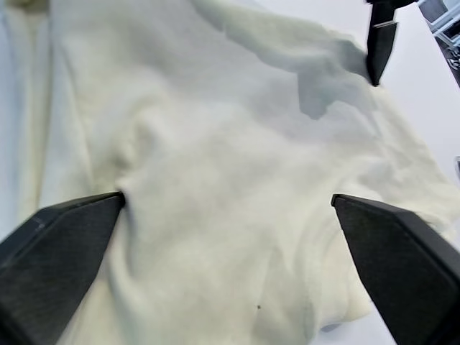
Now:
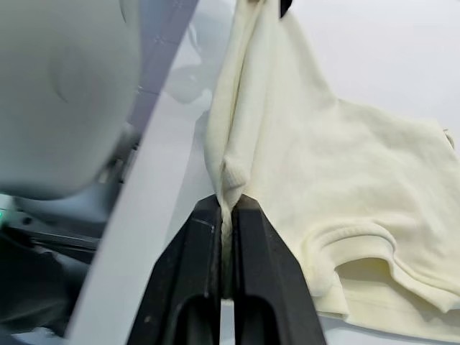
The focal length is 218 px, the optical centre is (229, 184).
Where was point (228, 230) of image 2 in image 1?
moved
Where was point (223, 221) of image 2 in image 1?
moved
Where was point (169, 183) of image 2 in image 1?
out of view
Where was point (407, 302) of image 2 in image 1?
out of view
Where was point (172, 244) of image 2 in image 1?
on the gripper
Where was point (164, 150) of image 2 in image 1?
out of view
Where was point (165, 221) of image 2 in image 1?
out of view
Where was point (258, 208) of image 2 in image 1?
on the gripper
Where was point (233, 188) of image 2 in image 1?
moved
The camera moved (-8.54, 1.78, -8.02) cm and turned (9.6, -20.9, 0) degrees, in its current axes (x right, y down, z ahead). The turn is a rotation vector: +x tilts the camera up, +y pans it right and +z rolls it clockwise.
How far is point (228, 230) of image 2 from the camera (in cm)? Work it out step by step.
Match in image 1: it moved, so can't triangulate
Estimated depth ≈ 7.4 cm
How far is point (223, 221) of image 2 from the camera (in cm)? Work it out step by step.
Match in image 1: it moved, so can't triangulate
Estimated depth ≈ 7.5 cm
